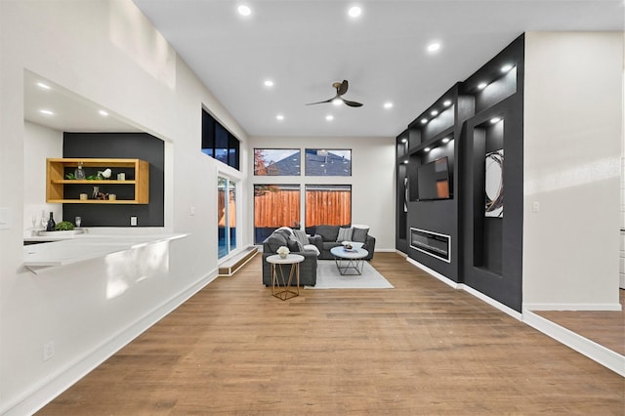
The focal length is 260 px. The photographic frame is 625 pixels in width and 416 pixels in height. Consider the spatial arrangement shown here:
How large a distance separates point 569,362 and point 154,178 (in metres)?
4.85

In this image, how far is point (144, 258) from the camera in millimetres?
2961

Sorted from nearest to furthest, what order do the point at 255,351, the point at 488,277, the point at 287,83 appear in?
the point at 255,351
the point at 488,277
the point at 287,83

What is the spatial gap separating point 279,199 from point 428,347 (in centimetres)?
599

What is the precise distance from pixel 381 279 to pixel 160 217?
12.3ft

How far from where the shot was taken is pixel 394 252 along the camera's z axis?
7.80 metres

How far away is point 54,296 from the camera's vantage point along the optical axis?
75.3 inches

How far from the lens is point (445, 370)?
7.20 feet

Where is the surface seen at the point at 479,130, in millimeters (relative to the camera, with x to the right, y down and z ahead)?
(2572, -1192, 4062)

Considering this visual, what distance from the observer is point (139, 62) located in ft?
9.13

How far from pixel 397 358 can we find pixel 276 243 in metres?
2.57

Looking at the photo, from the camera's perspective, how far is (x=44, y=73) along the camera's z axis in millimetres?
1792

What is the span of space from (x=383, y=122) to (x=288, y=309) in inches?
198

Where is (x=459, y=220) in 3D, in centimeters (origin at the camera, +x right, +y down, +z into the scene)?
(241, 20, 434)

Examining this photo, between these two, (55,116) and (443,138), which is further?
(443,138)

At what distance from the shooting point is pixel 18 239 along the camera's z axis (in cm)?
165

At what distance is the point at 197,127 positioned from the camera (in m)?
4.20

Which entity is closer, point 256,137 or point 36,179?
point 36,179

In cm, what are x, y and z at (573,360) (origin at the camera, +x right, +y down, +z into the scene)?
(231, 135, 234)

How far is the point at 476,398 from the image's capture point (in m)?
1.89

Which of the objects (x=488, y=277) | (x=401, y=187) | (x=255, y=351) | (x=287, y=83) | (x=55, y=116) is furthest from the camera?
(x=401, y=187)

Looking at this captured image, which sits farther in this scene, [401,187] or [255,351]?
[401,187]

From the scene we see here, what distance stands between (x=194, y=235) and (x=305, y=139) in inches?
187
